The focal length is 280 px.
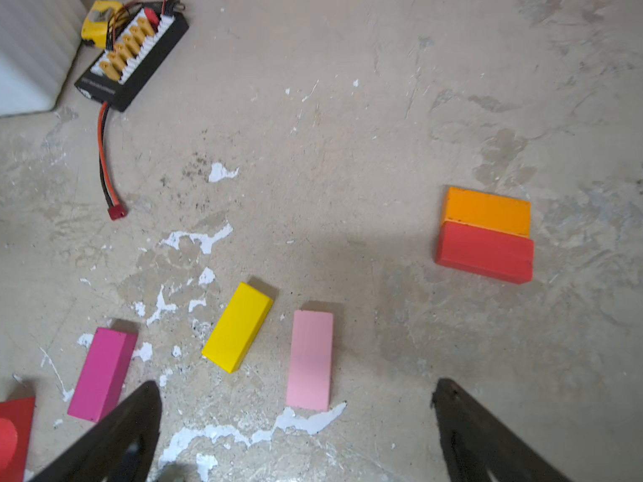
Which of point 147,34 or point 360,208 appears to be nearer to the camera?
point 360,208

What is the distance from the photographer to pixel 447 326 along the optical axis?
21.8cm

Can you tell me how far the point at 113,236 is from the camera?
10.10 inches

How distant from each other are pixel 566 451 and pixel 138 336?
311 millimetres

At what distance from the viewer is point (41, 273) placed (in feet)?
0.817

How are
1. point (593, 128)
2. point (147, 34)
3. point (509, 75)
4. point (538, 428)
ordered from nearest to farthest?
point (538, 428) → point (593, 128) → point (509, 75) → point (147, 34)

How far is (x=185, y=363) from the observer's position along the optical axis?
0.718 ft

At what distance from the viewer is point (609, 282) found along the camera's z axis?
0.222 metres

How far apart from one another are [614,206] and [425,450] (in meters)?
0.223

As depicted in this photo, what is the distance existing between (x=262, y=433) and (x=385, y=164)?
0.226 meters

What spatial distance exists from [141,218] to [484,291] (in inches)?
11.93

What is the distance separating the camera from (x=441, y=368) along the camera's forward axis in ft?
0.687

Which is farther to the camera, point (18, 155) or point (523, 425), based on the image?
point (18, 155)

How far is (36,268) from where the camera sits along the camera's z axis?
251mm

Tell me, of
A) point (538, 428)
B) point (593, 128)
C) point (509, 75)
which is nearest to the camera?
point (538, 428)

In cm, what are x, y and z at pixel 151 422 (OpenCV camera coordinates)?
(-5.3, 5.3, 8.5)

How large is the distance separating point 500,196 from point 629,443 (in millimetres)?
160

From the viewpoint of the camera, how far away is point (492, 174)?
0.830 ft

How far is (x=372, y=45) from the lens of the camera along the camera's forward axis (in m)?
0.310

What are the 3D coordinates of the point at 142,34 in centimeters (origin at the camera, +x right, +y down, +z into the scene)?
(-21.6, -23.3, 31.7)

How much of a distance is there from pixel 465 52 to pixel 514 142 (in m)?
0.108

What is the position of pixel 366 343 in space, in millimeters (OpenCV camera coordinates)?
(32, 71, 217)

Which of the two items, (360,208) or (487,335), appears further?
(360,208)
